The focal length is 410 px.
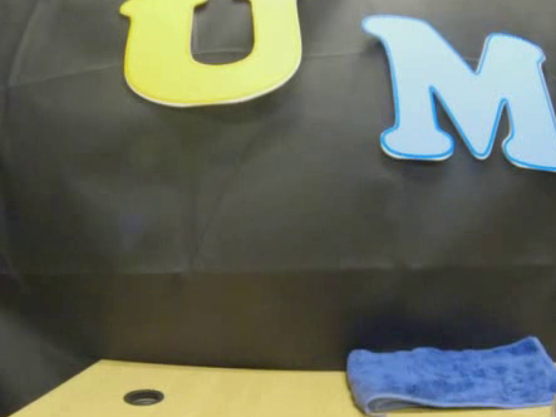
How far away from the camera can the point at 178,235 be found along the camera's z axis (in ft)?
2.05

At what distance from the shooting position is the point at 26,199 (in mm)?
609

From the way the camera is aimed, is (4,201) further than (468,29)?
No

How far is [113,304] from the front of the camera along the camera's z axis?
0.62 m

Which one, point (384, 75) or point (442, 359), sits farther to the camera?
point (384, 75)

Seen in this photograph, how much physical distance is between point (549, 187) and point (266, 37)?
0.58 m

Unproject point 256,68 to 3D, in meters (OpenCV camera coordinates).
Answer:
(-0.028, -0.275, 0.646)

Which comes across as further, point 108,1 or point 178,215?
point 108,1

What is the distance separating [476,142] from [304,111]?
29.9cm

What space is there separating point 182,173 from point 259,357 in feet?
1.23

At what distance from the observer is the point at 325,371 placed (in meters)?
0.63

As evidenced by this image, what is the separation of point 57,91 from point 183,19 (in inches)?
11.04

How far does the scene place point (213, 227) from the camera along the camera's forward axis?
0.63 metres

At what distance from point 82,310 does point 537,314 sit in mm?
840

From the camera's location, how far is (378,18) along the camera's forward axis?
0.67 m

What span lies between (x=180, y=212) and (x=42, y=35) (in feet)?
1.76

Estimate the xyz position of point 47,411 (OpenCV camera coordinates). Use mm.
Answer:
(-300, 290, 389)

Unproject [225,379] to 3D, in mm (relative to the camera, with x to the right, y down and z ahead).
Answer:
(-81, 311, 580)

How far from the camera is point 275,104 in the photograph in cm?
64.5

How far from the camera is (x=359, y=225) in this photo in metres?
0.63

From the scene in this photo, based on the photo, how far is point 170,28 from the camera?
2.195 ft
